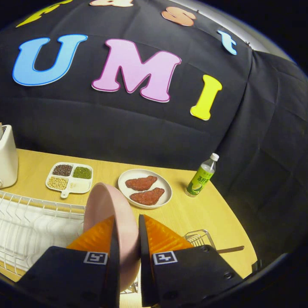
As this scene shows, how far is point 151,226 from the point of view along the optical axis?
0.365 ft

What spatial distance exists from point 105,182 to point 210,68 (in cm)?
79.5

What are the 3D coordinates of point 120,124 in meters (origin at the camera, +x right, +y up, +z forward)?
(-0.133, 0.140, 0.554)

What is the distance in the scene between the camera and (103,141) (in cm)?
56.6

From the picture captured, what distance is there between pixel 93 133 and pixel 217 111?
2.263 ft

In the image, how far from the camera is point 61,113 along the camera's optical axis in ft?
1.413

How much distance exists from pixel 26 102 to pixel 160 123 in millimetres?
595

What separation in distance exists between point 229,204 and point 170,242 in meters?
1.036

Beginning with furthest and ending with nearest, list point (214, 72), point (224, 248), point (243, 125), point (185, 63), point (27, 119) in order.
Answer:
1. point (243, 125)
2. point (214, 72)
3. point (185, 63)
4. point (27, 119)
5. point (224, 248)

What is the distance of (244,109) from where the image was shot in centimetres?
77.7

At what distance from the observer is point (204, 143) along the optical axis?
0.829 m

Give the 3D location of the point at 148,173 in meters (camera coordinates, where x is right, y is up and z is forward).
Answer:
(-0.020, -0.087, 0.540)

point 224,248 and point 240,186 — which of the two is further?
point 240,186

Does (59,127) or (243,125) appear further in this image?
(243,125)

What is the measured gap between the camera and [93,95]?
0.444m

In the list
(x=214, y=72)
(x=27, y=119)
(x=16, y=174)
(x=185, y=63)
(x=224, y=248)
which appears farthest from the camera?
(x=214, y=72)

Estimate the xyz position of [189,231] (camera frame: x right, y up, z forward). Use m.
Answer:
(0.124, -0.273, 0.368)

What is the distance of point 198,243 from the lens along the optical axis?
0.304 meters

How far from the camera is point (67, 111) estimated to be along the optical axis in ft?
1.435

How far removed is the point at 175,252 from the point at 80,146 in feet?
1.917

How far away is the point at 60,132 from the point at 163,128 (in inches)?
17.82

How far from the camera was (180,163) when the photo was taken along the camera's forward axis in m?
0.833

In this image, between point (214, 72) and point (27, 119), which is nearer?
point (27, 119)
